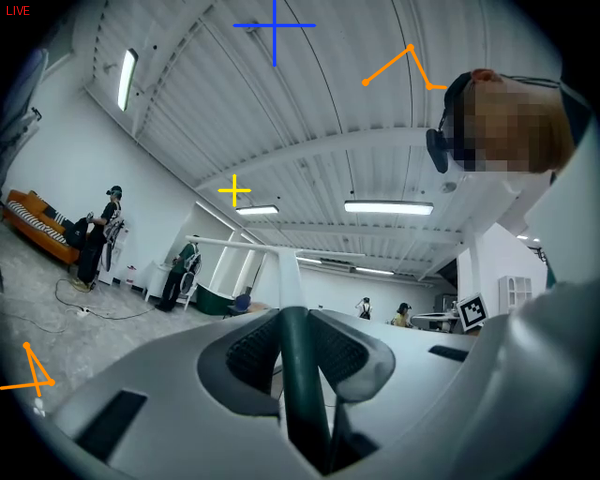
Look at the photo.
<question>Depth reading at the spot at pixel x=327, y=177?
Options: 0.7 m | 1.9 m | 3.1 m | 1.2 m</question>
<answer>1.9 m</answer>
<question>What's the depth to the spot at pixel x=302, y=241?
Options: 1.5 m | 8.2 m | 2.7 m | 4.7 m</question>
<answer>4.7 m</answer>
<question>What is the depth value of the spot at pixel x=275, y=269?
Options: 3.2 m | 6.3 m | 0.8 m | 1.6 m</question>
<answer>6.3 m</answer>
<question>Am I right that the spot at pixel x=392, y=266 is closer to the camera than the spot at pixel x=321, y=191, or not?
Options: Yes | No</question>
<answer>No</answer>
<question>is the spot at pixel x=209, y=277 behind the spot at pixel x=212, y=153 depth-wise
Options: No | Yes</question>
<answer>Yes</answer>
